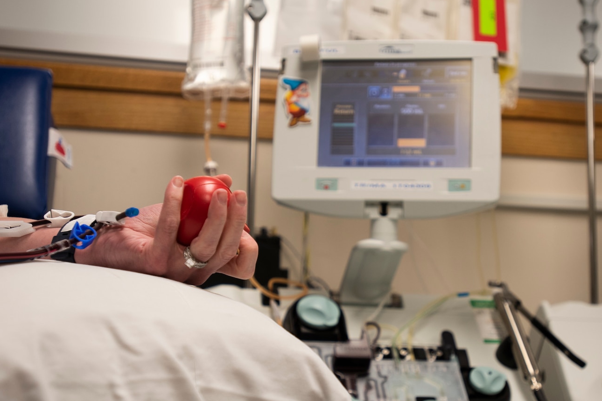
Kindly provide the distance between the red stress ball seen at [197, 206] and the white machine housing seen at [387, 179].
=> That's roughly 0.507 m.
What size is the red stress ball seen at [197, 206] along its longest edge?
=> 0.063 m end to end.
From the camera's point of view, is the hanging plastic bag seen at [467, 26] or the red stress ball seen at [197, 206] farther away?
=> The hanging plastic bag, by depth.
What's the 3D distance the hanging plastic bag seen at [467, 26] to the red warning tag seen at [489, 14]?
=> My estimate is 0.042 m.
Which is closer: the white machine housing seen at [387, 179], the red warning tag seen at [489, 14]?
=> It looks like the white machine housing is nearer.
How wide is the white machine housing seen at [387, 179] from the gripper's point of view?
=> I'd estimate 0.339 m.
